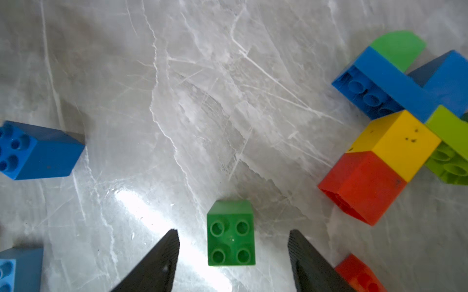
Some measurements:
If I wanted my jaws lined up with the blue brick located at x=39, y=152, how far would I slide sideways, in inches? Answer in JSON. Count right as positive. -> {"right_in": -5.9}
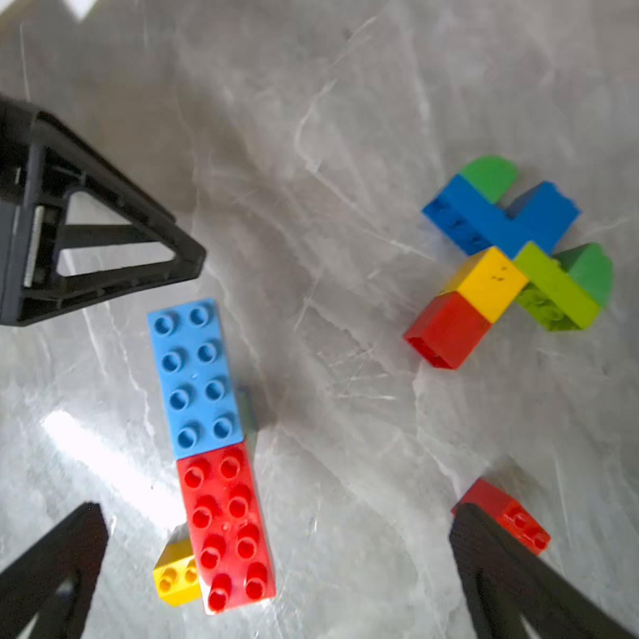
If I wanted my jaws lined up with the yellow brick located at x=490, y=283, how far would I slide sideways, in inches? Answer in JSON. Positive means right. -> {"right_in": 5.5}
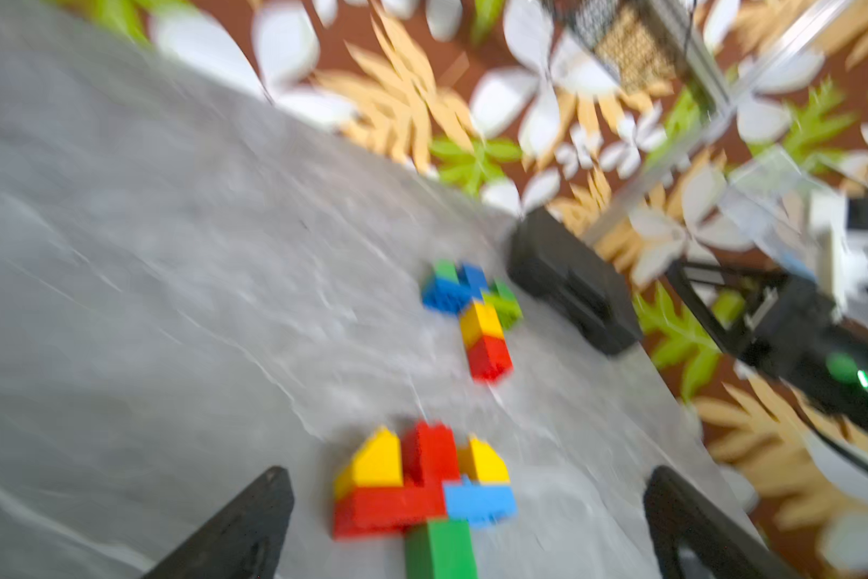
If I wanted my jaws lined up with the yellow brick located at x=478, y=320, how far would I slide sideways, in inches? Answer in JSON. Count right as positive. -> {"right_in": 0.5}
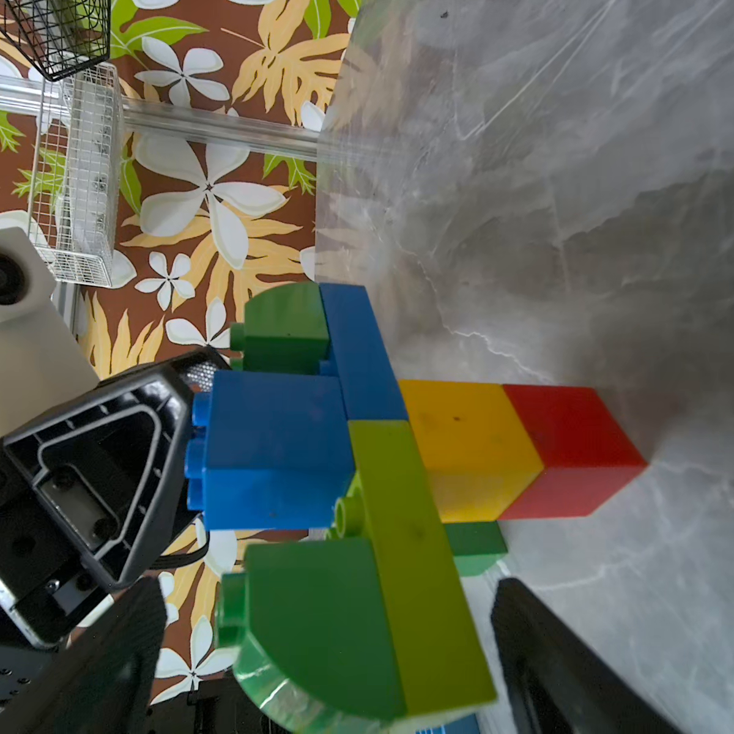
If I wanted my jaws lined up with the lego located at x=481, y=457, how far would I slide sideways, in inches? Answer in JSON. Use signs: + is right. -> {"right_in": 1.8}
